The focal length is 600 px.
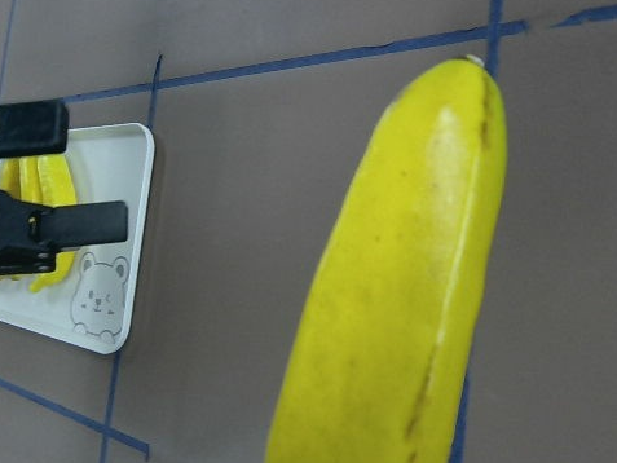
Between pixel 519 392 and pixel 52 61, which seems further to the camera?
pixel 52 61

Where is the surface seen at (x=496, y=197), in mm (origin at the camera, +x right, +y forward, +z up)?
(49, 158, 9)

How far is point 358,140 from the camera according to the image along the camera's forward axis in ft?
1.715

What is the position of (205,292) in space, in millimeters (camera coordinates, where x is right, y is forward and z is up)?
(-107, 616, -64)

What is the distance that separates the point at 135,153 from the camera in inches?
28.56

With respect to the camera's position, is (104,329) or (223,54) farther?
(104,329)

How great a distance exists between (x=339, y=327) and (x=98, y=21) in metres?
0.811

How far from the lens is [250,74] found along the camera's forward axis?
62.0 cm

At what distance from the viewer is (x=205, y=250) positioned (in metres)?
0.626

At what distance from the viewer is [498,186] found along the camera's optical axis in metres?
0.160

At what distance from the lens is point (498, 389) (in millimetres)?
420

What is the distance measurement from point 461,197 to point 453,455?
33.7 cm

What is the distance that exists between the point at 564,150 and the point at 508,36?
0.100m

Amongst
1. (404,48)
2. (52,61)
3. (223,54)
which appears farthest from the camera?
(52,61)

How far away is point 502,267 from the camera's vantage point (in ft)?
1.409

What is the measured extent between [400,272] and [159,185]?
1.896 ft

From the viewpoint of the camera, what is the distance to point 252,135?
1.983 feet

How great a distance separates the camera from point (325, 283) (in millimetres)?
160

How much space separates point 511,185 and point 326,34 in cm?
23.8

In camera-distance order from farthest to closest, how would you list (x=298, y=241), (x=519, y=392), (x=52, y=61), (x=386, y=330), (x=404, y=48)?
(x=52, y=61) > (x=298, y=241) > (x=404, y=48) > (x=519, y=392) > (x=386, y=330)

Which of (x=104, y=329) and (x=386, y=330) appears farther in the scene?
(x=104, y=329)

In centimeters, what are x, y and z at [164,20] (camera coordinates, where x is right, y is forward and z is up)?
(-17.8, 72.8, 26.2)
